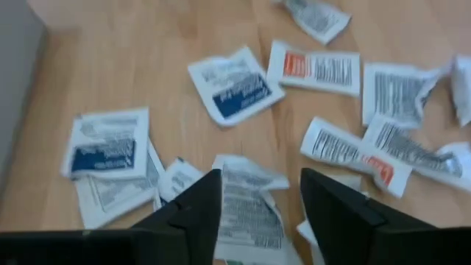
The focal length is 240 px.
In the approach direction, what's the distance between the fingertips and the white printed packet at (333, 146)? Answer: 4 cm.
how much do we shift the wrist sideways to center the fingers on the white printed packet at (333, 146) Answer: Right 5 cm.
